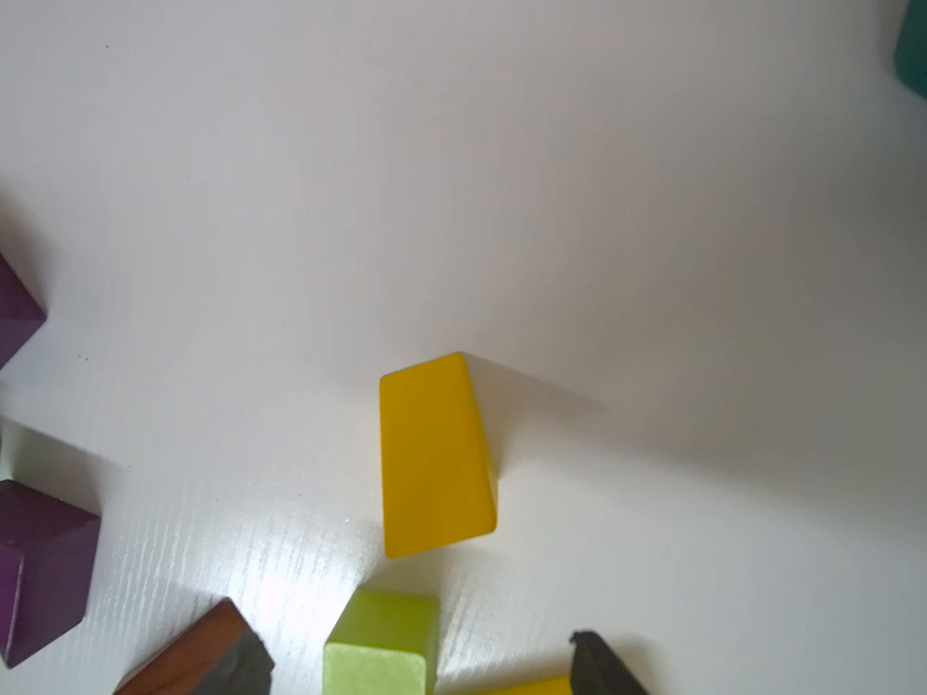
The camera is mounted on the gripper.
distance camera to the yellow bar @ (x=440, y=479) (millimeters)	124
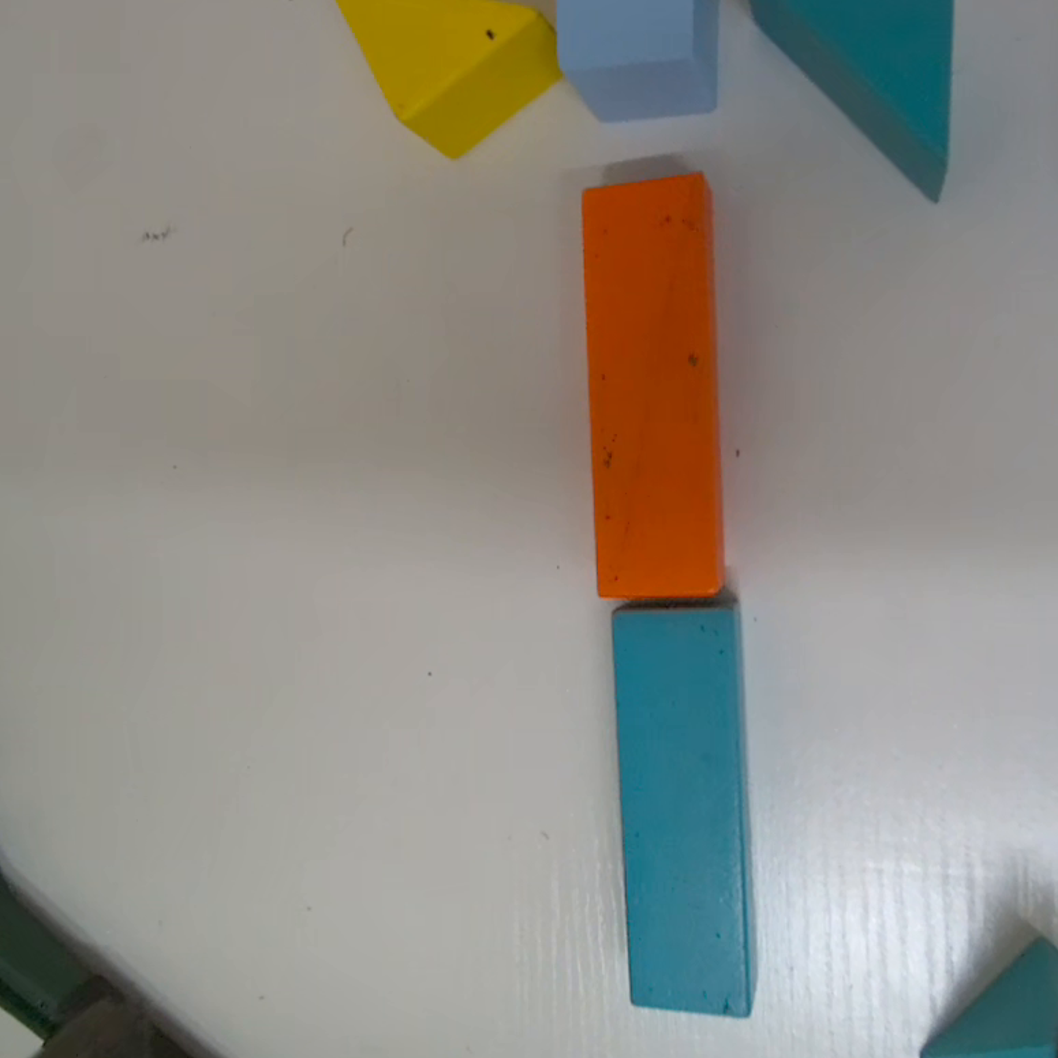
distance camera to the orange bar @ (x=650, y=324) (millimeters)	208
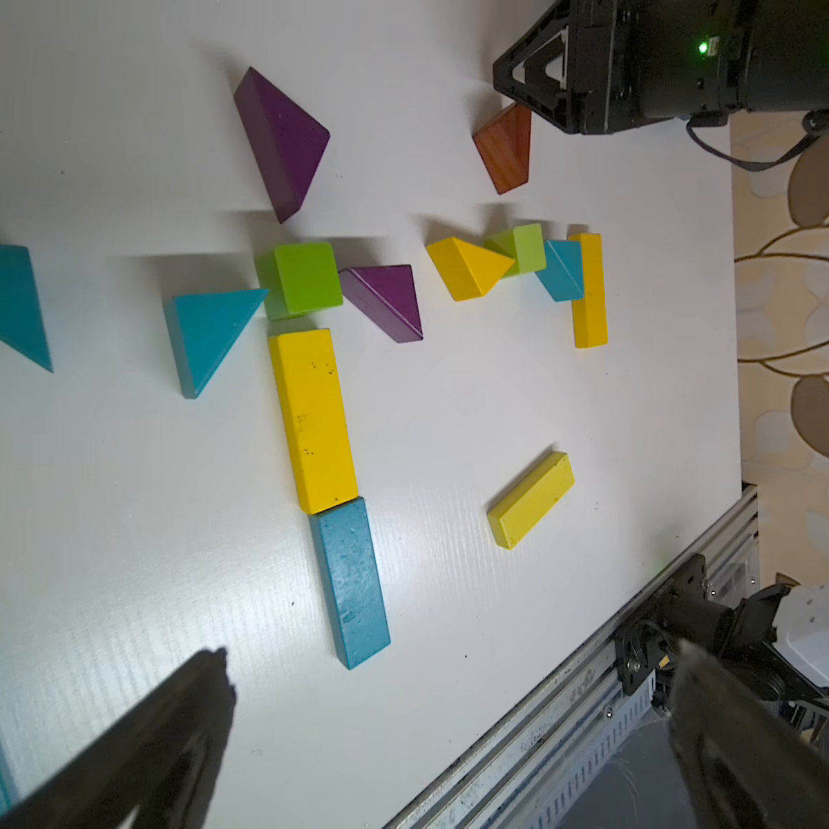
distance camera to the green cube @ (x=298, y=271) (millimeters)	220
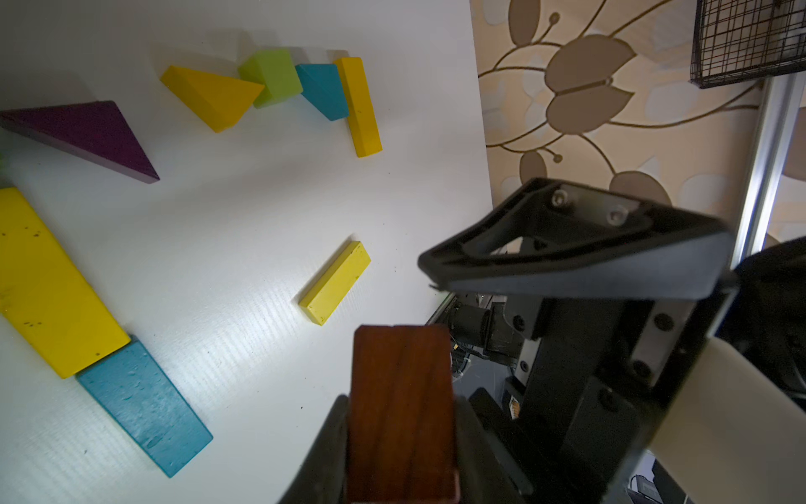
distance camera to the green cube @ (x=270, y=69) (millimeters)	206
